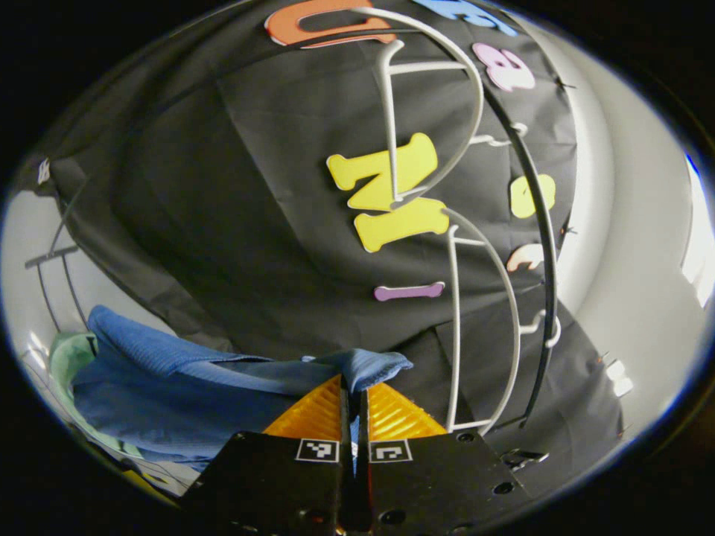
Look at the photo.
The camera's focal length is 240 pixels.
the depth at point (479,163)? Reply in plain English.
From where the picture was taken, point (479,163) is about 22.2 in away.
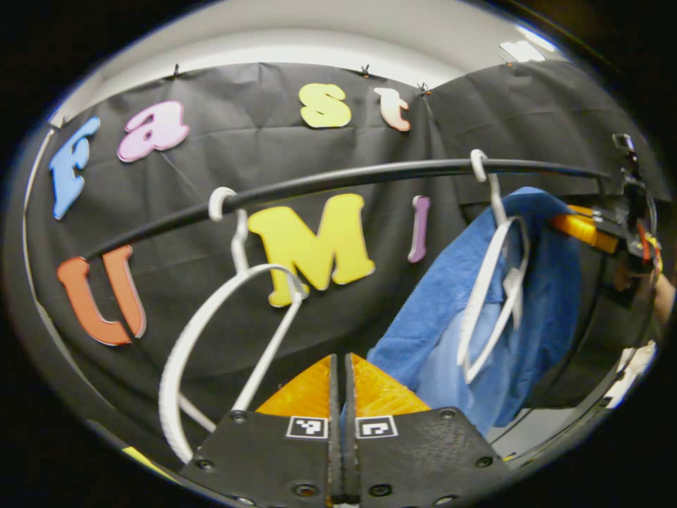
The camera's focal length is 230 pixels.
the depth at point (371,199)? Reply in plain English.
From where the picture was taken, point (371,199) is about 27.0 in away.
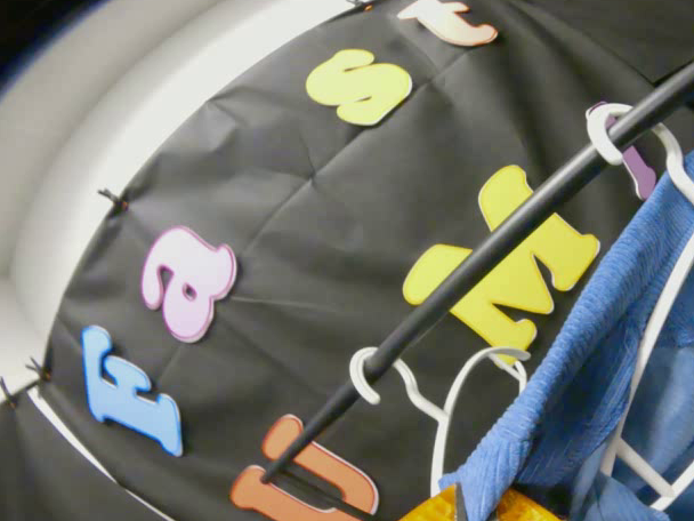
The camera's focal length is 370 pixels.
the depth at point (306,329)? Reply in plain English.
From where the picture was taken, point (306,329) is about 25.4 in away.
